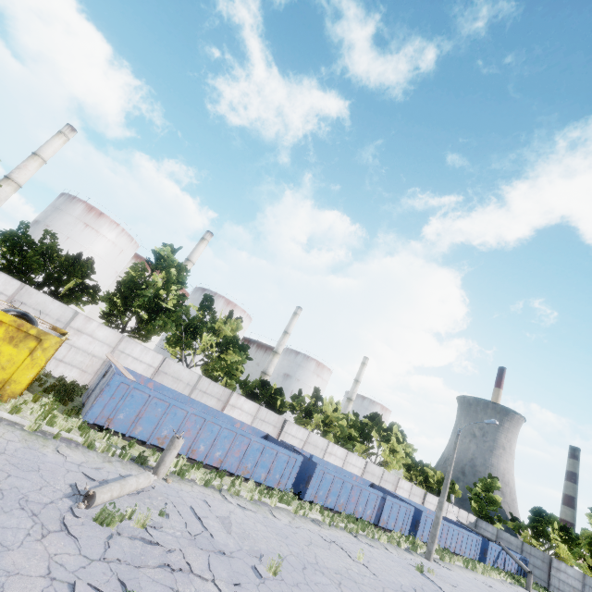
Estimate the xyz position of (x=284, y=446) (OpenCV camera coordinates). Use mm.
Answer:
(-761, 9894, 19484)

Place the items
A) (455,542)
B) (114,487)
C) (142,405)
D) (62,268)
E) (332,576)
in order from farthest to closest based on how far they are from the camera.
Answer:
1. (455,542)
2. (62,268)
3. (142,405)
4. (332,576)
5. (114,487)

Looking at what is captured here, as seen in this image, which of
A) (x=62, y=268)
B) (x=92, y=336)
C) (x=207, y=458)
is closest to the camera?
(x=207, y=458)

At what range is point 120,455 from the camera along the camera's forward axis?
10.9 metres

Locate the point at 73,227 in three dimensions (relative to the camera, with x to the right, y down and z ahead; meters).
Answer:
(-31.47, -9.75, 41.88)

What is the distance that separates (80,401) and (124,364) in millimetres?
3956

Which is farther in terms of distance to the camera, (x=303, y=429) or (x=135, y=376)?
(x=303, y=429)

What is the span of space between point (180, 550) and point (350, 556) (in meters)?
9.24

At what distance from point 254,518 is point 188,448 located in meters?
4.58

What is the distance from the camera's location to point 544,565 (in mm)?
36156

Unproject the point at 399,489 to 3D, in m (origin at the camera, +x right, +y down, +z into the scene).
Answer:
(11.69, 21.97, 33.56)

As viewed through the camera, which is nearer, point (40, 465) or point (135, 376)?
point (40, 465)

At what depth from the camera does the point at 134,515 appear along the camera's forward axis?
7836 mm

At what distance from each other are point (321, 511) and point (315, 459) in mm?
6278

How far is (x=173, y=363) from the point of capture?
2047cm

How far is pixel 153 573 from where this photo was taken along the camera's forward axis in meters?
6.18

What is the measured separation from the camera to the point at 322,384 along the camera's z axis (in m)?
66.1

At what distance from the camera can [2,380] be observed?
10508mm

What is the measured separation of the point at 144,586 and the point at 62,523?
224 cm

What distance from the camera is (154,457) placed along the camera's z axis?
12711 mm

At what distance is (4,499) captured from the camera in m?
6.06

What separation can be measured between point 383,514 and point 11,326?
25.0 m

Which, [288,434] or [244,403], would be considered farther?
[288,434]
